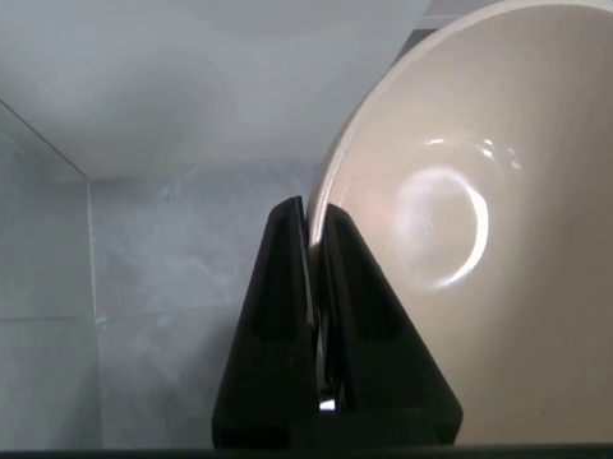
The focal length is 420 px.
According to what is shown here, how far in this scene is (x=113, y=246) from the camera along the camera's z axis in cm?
70.9

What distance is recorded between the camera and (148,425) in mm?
668

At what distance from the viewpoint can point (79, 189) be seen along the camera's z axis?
676mm

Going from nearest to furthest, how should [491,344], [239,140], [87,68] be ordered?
[491,344]
[87,68]
[239,140]

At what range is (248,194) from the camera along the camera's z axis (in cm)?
77.9

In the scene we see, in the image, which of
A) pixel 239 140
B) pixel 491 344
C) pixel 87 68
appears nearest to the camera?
pixel 491 344

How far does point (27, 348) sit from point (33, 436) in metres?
0.101

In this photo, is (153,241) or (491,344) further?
(153,241)

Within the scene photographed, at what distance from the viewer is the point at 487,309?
0.192 meters

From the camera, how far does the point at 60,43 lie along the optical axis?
1.093ft

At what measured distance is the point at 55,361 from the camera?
51.8cm

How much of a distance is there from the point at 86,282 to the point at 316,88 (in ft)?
1.574

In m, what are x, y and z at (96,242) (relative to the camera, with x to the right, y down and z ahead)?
(-0.366, 0.023, 0.703)

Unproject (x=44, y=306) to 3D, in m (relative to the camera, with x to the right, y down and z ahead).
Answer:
(-0.330, 0.097, 0.499)

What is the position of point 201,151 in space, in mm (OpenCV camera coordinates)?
(-155, -115, 604)

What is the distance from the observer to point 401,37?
42.3 centimetres

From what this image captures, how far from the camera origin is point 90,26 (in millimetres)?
320

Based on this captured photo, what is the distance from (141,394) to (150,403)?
0.021 metres

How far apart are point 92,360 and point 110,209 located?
258 mm

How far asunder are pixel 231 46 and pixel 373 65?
164mm

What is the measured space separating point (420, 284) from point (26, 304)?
45.9 cm

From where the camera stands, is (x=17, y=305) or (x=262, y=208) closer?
(x=17, y=305)

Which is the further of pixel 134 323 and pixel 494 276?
pixel 134 323
